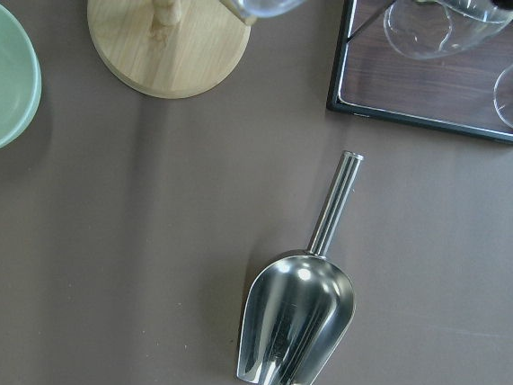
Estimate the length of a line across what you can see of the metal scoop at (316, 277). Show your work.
True span ~ 7.8 cm
Edge pixels: (280, 255), (354, 300)
Span in pixels = sqrt((354 - 280)**2 + (300 - 255)**2) = 87 px
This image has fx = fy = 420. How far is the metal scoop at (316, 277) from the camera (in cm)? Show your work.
Distance from the camera = focal length * true span / span in pixels = 420 * 7.8 / 87 = 37.7 cm
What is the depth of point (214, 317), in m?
0.41
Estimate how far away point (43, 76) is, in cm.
38.5
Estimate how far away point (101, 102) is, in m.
0.39
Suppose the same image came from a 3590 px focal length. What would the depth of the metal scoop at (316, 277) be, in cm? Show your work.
Distance from the camera = focal length * true span / span in pixels = 3590 * 7.8 / 87 = 321.9 cm
